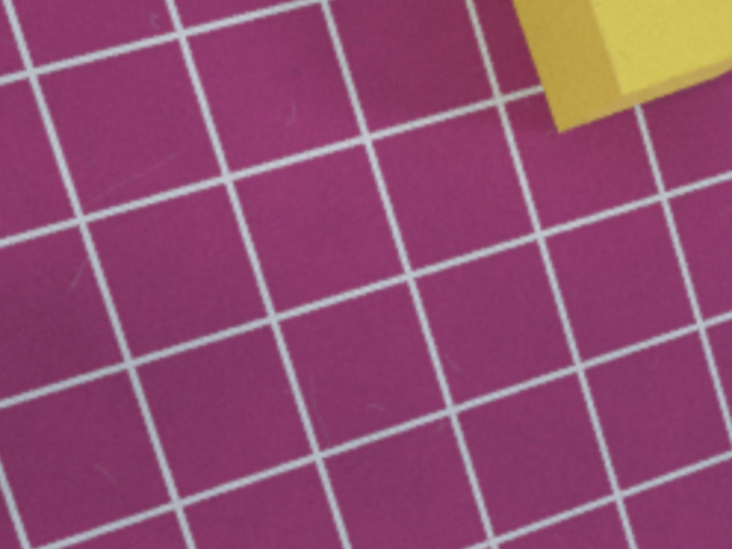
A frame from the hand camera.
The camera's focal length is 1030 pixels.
Q1. The surface at column 450, row 429 is how far from the camera, in centimeters? Leave out the unit.
A1. 29.9

Q2. I'd like the distance from the camera to the surface at column 482, row 110. Measure in centimeters. Leave out the unit.
A2. 30.6

Q3. Depth estimate for the surface at column 225, row 450, please. Measure in centimeters. Leave out the unit.
A3. 28.9

Q4. Tell me how far into the scene the surface at column 698, row 453 sits, measured from the camera. Measure in centimeters. Leave out the unit.
A4. 31.0

